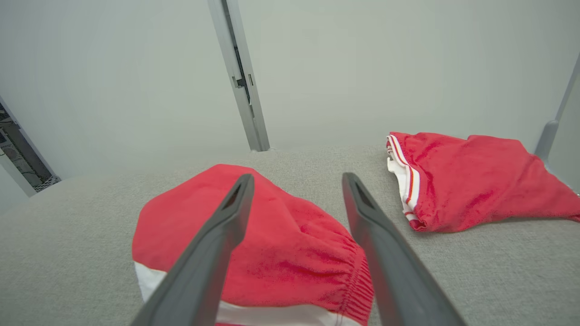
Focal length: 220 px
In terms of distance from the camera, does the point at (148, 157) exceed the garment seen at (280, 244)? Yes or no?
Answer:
yes
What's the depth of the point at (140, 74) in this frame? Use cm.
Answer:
about 73.8 cm
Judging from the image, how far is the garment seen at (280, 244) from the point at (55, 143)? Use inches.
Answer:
about 49.9 in
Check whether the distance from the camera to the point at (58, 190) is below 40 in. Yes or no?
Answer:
yes
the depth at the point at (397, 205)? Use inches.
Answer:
about 11.2 in
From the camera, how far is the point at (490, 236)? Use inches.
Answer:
about 9.0 in
